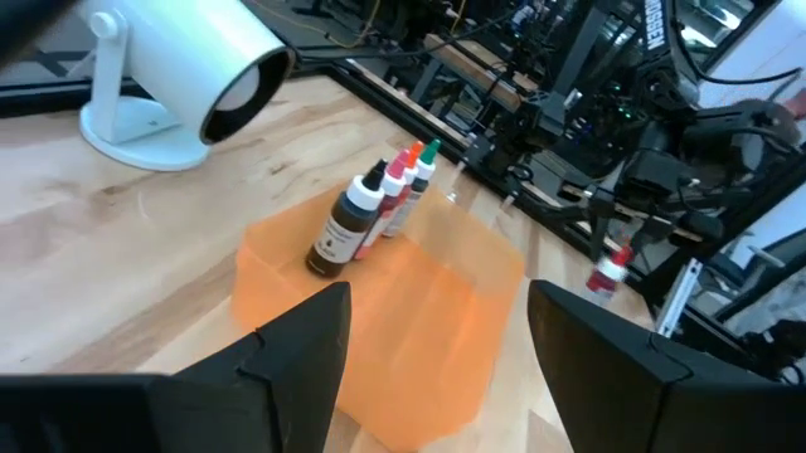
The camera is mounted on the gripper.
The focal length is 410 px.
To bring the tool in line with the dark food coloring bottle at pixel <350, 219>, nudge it left.
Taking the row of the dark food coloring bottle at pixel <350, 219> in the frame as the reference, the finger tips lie below it.
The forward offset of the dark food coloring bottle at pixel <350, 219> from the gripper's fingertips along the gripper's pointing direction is 219 mm.
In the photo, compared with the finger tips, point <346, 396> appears lower.
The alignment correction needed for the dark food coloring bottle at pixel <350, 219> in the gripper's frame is 56 mm to the left and 50 mm down.
